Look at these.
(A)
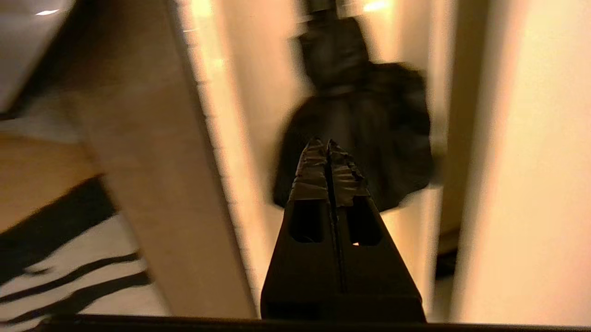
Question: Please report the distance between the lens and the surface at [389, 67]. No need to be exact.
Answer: 27cm

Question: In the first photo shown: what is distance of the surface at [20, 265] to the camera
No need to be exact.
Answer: 54cm

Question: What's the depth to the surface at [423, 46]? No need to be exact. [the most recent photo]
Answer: 26cm

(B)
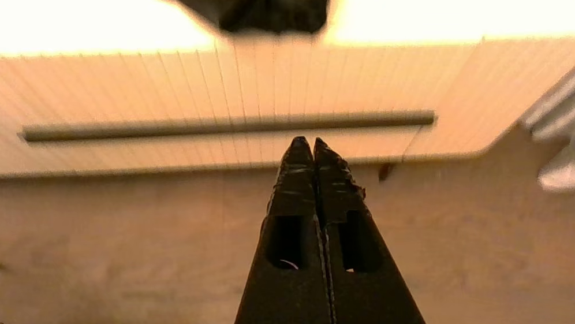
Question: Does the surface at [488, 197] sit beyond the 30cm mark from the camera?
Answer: Yep

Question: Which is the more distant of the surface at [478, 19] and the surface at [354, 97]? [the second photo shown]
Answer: The surface at [354, 97]

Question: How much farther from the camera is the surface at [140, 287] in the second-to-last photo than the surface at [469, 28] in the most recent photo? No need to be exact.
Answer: 24cm

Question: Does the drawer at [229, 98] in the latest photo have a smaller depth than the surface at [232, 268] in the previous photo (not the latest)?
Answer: Yep

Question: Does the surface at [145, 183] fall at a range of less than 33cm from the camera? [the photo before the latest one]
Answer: Nope

